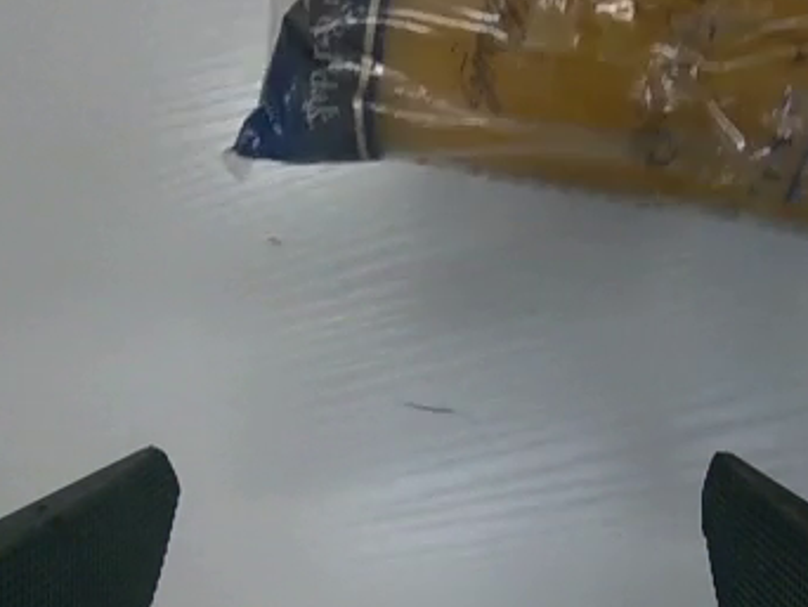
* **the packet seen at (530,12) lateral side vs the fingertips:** right
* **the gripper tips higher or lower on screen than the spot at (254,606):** higher
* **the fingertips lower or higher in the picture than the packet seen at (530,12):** lower
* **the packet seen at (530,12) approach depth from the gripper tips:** 3.2 inches
